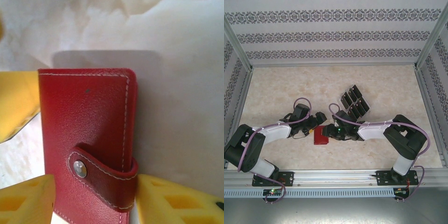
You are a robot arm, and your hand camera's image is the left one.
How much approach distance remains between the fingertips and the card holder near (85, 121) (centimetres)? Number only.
1.5
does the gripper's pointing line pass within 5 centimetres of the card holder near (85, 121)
yes
